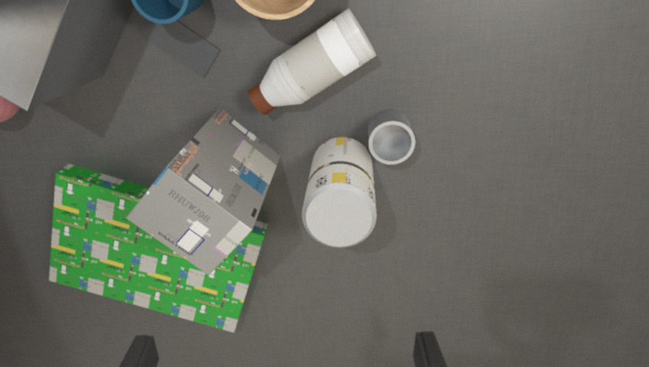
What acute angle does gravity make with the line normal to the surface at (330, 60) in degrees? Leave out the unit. 5
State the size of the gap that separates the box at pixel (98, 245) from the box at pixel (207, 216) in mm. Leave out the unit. 33
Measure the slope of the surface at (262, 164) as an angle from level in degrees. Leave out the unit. 90
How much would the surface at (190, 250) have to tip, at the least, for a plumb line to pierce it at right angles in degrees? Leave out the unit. 0
